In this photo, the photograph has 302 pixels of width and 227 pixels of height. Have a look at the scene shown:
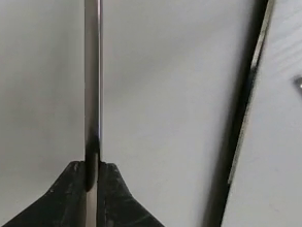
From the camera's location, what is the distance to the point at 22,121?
157 mm

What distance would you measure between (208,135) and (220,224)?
1.81 inches

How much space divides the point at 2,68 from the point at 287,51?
0.104 m

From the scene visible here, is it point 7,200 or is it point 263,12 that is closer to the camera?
point 263,12

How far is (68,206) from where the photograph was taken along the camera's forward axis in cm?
9.8

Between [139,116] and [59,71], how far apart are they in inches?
1.40

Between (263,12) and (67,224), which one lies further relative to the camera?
(263,12)

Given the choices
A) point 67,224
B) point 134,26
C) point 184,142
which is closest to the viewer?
point 67,224

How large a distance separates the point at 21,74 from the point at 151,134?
56 millimetres

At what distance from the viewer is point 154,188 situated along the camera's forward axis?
17.4cm

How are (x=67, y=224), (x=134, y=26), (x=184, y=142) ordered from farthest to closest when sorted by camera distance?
(x=184, y=142), (x=134, y=26), (x=67, y=224)

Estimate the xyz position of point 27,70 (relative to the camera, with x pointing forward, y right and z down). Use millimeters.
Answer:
(149, -47, -16)

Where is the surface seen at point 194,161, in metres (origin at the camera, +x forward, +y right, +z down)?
(0.169, 0.017, 0.020)

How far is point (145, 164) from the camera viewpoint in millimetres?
169

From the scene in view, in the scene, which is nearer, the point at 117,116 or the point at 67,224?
the point at 67,224

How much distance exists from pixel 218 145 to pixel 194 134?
1.1 centimetres

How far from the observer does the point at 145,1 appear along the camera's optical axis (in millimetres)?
141

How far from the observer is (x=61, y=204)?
9.8 cm

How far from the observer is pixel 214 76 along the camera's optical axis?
0.154m

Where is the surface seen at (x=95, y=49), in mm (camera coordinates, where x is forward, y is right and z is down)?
(145, -20, -23)

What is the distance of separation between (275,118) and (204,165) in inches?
1.31

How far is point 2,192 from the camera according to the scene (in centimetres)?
17.2

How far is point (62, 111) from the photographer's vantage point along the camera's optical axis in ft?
0.514
